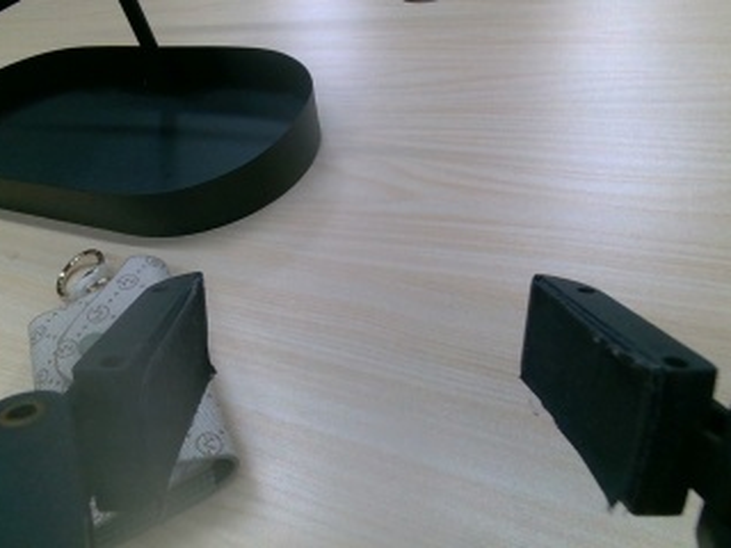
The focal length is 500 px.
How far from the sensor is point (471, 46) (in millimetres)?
355

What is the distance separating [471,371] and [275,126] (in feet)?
0.663

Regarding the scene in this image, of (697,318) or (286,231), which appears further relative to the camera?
(286,231)

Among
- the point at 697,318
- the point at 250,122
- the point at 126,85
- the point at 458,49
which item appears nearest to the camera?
the point at 697,318

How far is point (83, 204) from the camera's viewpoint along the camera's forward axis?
253mm

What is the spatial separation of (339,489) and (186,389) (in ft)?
0.309

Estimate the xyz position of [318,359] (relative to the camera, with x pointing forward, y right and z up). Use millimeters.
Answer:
(197, -19, -34)

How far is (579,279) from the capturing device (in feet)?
0.692

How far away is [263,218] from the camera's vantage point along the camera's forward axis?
0.842 feet

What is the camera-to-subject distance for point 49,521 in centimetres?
4.5

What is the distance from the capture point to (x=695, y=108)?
27.7 centimetres

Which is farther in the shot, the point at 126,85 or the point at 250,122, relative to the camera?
the point at 126,85

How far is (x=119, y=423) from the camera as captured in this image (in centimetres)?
6.6

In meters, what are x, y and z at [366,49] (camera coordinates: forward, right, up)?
(0.372, 0.000, 0.169)

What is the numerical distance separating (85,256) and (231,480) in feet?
0.504

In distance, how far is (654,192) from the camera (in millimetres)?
239

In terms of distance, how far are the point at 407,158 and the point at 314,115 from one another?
0.058 m

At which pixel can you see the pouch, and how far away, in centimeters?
(83, 332), 18.3 centimeters
